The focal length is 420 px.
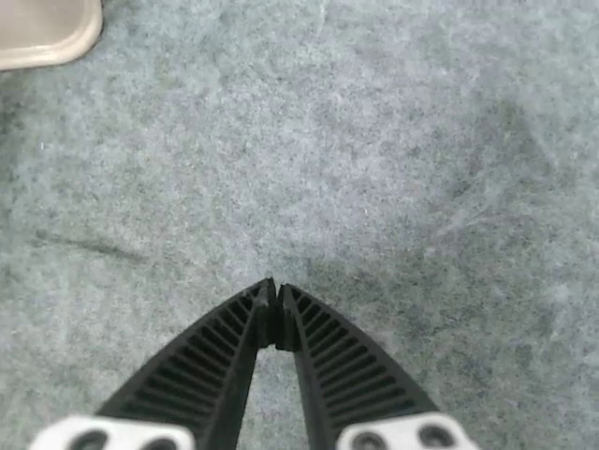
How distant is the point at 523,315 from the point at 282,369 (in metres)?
0.09

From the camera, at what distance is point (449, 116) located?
0.548 ft

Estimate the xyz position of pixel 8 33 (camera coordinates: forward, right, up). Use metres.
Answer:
(0.157, -0.113, 0.072)

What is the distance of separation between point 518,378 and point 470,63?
12.1cm

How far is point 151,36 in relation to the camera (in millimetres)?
170

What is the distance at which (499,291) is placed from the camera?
0.506 feet

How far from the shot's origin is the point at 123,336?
14.8cm

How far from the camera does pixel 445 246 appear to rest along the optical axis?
0.16 metres

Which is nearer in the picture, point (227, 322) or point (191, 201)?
point (227, 322)

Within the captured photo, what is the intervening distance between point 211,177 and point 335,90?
0.06m

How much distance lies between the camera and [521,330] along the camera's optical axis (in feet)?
0.50

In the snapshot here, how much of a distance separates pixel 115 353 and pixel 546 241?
0.16m

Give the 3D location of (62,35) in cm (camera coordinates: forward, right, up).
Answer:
(16.2, -9.5, 7.3)

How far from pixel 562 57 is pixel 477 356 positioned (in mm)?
125

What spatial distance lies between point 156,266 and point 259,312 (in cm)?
5.7

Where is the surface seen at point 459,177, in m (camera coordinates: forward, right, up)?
(0.163, 0.058, 0.018)

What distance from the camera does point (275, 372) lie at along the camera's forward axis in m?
0.15

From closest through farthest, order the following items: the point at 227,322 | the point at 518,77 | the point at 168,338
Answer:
the point at 227,322 < the point at 168,338 < the point at 518,77

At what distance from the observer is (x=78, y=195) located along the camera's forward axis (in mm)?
158

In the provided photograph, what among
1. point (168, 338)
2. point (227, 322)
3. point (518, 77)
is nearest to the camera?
point (227, 322)

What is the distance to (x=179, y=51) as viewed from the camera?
169mm

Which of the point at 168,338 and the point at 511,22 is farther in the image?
the point at 511,22
